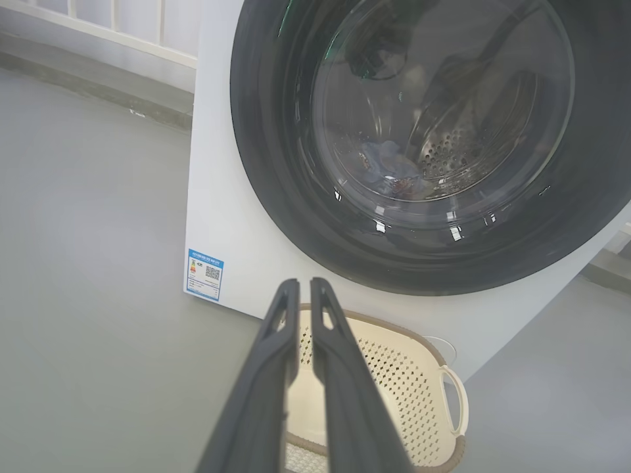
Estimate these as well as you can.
How much distance lies between point (174, 260) and point (248, 69), point to point, in cm? Just the number.
Answer:
49.3
Point (347, 96): more than 20 centimeters from the lens or not? (Y/N)
Answer:
Y
which of point (248, 69) and point (388, 207) does the camera see from farther away
Answer:
point (388, 207)
What is the depth value of point (25, 45), in cm? Just the number.
Answer:
125.0
Which is the more distant of point (174, 260) and point (110, 336)?
Answer:
point (174, 260)
How much distance separates the camera from point (474, 266), in cm? Just the number.
Answer:
45.5
How far apart, point to point, are point (388, 207) and point (110, 336), in cm? Just the number.
Answer:
52.3
